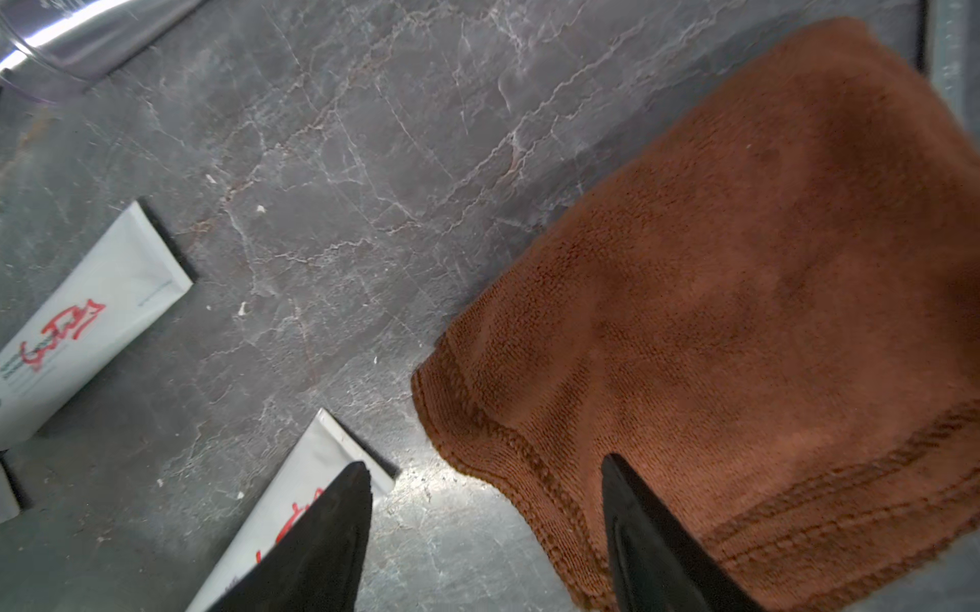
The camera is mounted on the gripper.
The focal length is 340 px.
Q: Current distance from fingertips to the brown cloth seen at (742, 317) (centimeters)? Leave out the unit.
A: 10.1
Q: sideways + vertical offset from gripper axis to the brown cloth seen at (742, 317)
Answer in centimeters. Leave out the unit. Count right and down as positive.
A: [8.7, -3.1]
